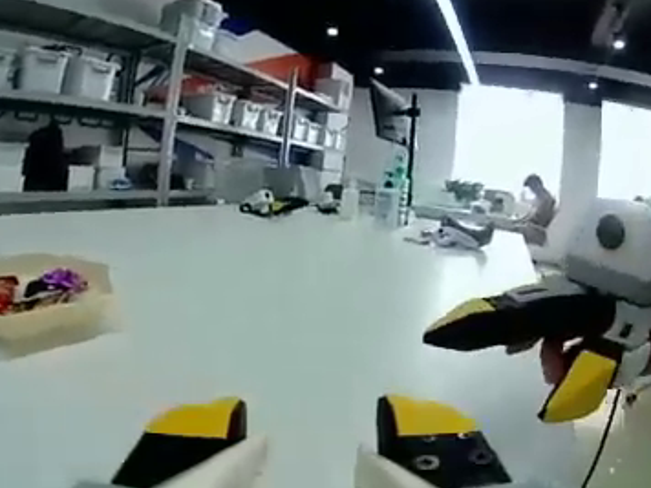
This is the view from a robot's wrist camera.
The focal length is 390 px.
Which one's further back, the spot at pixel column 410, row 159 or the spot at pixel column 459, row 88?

spot at pixel column 459, row 88

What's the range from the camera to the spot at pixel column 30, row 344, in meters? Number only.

0.23

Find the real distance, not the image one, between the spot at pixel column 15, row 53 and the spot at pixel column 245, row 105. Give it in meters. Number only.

1.92

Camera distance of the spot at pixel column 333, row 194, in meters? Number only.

1.71

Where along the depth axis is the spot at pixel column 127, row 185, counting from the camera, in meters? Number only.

2.37

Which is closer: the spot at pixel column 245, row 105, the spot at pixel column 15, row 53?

spot at pixel column 15, row 53

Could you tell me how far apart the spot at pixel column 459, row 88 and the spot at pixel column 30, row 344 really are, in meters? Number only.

6.08

